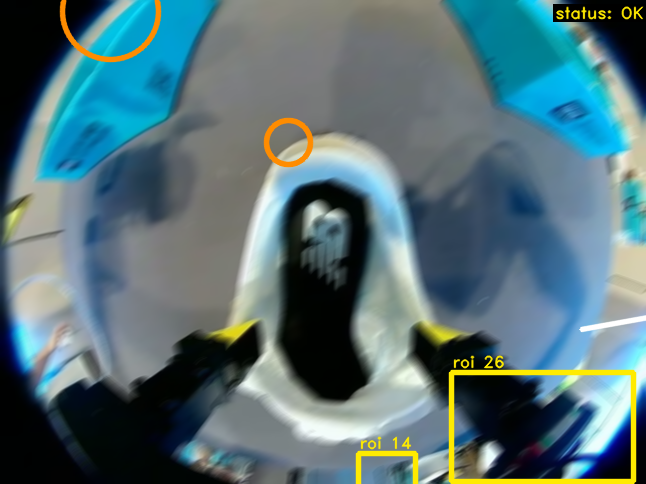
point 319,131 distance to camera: 17 centimeters
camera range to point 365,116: 17 centimeters
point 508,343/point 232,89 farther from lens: point 508,343
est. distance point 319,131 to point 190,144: 15 centimeters
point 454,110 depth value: 17 centimeters
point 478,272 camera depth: 20 centimeters
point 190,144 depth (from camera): 17 centimeters
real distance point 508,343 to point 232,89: 48 centimeters
